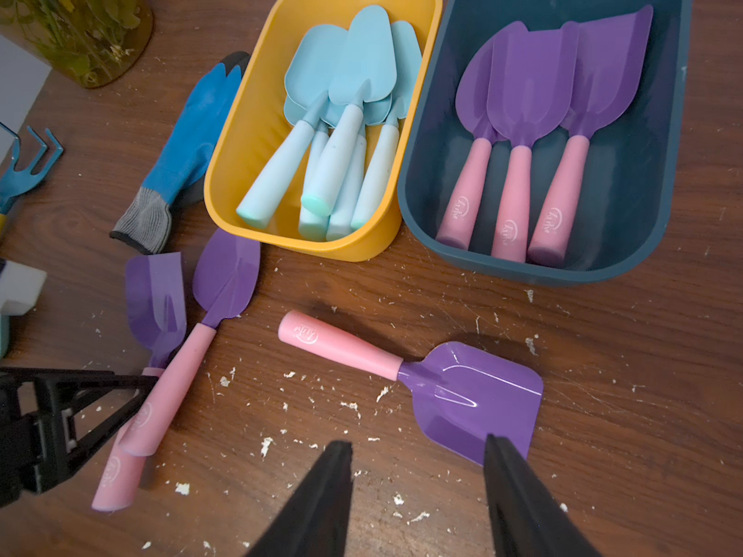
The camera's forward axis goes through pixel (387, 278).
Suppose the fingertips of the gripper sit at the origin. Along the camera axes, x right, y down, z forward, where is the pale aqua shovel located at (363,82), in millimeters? (-42, -223, 197)
